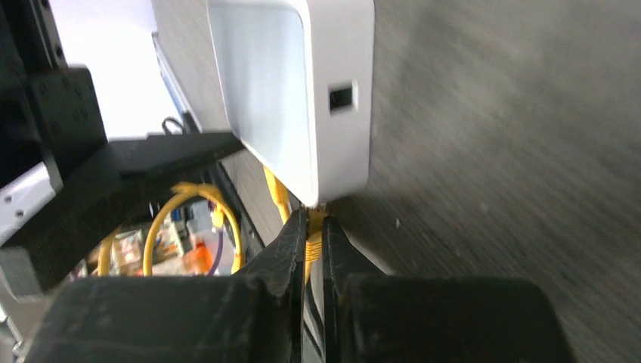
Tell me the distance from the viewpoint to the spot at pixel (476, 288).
about 33 mm
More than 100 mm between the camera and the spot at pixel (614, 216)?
no
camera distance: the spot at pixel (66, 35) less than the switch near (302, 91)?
no
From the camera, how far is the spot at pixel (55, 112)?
about 135 mm
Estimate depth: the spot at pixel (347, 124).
about 102 mm
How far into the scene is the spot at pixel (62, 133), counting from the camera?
about 138 mm
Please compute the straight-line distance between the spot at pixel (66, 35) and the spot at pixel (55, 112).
about 495 mm
